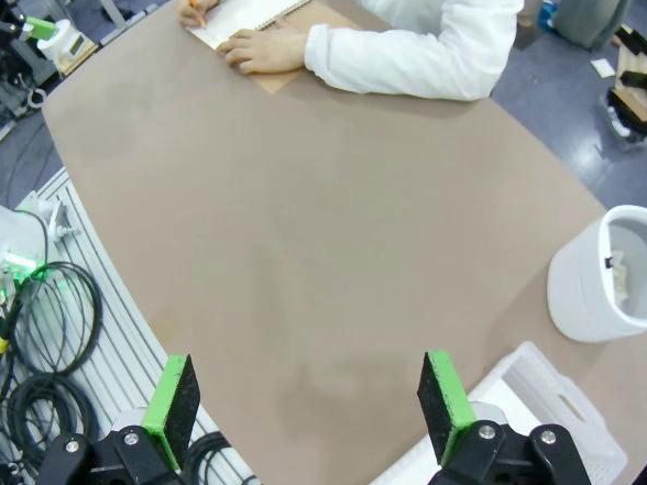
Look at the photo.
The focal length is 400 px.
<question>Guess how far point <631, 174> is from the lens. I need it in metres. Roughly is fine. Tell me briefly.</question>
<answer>From the viewpoint of this photo, point <631, 174> is 1.4 m away.</answer>
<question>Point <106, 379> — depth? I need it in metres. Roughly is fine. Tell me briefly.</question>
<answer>In camera coordinates, point <106, 379> has a depth of 0.6 m.</answer>
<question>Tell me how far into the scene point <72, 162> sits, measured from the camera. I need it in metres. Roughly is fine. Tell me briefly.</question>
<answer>The z-distance from the camera to point <72, 162> is 0.6 m.</answer>
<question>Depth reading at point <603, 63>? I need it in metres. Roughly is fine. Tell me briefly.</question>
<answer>Point <603, 63> has a depth from the camera of 1.6 m.</answer>
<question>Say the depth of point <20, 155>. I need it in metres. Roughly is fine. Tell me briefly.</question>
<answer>Point <20, 155> sits 1.8 m from the camera.</answer>
